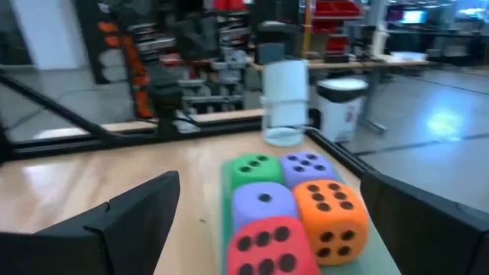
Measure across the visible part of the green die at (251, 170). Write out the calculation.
Physical size ≈ 7.5 cm
Edge pixels: (230, 173), (280, 166)
Size in pixels = √((280 − 230)² + (173 − 166)²) = 50 px
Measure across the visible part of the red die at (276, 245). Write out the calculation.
Physical size ≈ 7.7 cm
Edge pixels: (229, 245), (309, 245)
Size in pixels = 309 − 229 = 80 px
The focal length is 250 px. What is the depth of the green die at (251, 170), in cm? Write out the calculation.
Distance = focal length × physical size / size in pixels = 250 × 7.5 / 50 = 37.5 cm
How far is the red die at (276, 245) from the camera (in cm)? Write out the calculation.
Distance = focal length × physical size / size in pixels = 250 × 7.7 / 80 = 24.1 cm
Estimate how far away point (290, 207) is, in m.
0.289
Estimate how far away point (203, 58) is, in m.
0.339
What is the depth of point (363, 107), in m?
2.829
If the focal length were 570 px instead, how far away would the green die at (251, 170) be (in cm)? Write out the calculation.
Distance = focal length × physical size / size in pixels = 570 × 7.5 / 50 = 85.5 cm
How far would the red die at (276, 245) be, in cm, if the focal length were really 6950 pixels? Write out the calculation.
Distance = focal length × physical size / size in pixels = 6950 × 7.7 / 80 = 668.9 cm
